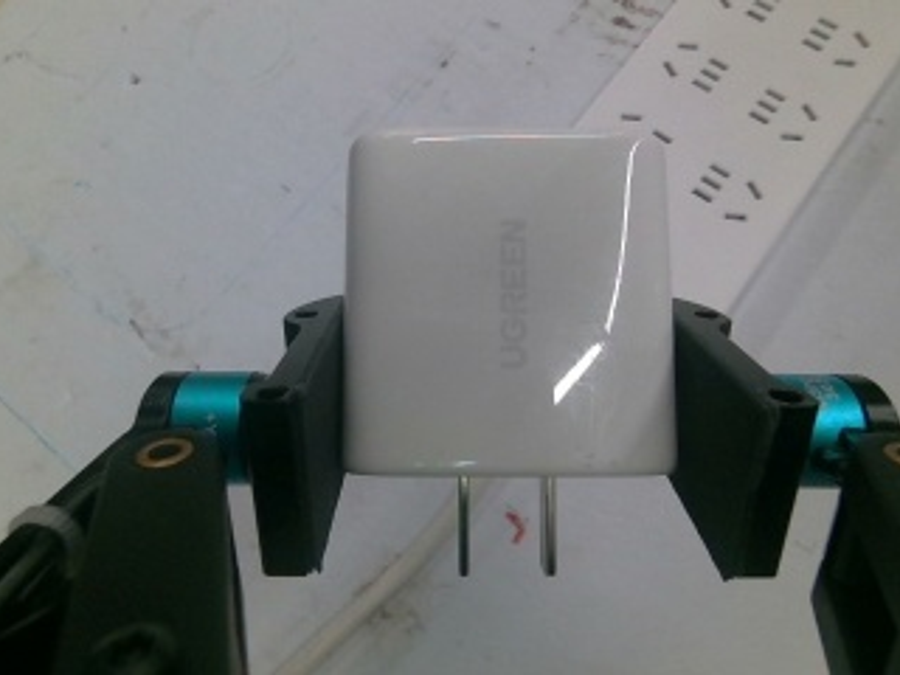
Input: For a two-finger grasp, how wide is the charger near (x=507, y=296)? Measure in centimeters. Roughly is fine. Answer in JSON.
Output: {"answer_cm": 5}
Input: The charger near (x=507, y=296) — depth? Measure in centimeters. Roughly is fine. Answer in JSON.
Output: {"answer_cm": 9}
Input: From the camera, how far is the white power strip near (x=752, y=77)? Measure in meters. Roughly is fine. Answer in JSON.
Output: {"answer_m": 0.24}
